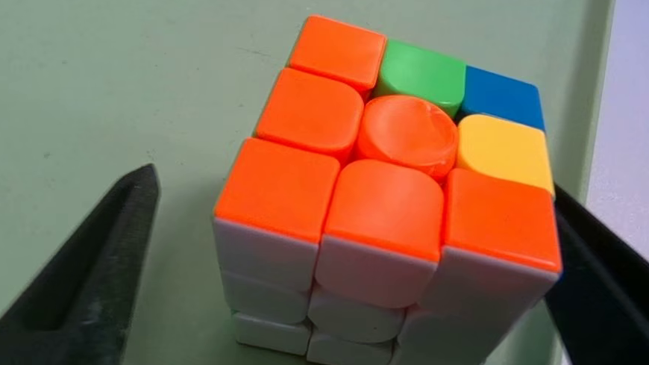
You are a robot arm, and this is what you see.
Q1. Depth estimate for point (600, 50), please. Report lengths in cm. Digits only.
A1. 21.4

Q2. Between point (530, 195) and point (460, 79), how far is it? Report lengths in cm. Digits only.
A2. 3.1

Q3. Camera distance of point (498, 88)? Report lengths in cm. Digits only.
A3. 10.7

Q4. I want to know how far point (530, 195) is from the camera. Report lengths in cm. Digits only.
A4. 8.7

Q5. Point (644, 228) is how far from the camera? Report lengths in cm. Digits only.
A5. 17.8

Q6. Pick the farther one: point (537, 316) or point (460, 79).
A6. point (537, 316)

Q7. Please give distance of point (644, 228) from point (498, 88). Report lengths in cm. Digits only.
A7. 11.0

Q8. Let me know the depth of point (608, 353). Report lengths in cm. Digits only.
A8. 8.3

